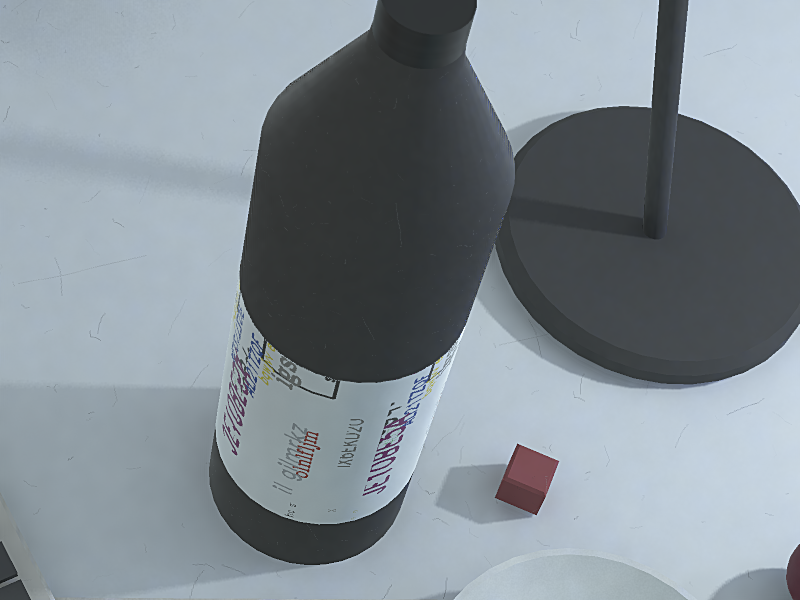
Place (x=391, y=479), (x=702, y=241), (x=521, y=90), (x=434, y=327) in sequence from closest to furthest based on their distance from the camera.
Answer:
(x=434, y=327) → (x=391, y=479) → (x=702, y=241) → (x=521, y=90)

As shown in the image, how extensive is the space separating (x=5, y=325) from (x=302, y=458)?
191 mm

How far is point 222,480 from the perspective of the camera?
76.5cm

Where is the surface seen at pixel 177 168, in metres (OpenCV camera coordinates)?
(-0.109, -0.065, 0.885)

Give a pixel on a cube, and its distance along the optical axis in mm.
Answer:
[527,479], 797 mm

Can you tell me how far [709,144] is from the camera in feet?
3.036

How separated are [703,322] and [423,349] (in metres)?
0.258

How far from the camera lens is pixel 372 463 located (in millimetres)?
709

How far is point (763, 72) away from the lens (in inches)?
38.76

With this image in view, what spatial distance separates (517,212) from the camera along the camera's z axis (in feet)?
2.890

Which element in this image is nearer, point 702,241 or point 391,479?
point 391,479

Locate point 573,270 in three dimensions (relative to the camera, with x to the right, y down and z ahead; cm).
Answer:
(8.3, -1.4, 86.7)

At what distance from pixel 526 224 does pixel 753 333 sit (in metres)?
0.121

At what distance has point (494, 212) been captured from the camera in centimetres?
60.1

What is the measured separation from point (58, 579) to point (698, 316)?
12.79 inches

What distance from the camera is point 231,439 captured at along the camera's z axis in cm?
73.3

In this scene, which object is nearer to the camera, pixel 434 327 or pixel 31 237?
pixel 434 327

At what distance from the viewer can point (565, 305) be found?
85.5 centimetres
